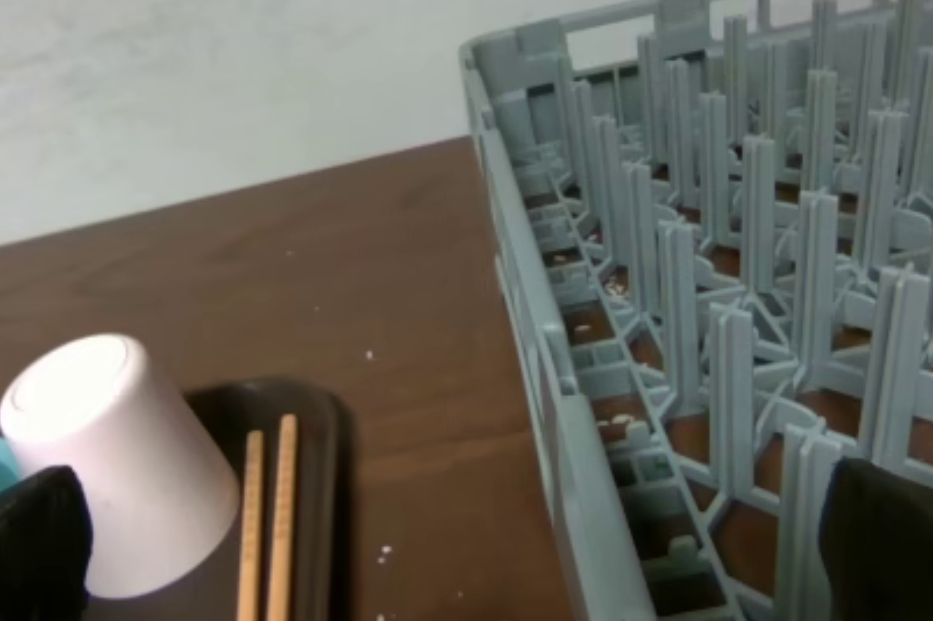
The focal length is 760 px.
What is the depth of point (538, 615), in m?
0.256
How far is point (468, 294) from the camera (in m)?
0.427
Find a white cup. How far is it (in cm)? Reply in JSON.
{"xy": [96, 415], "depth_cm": 26.6}
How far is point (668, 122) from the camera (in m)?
0.431
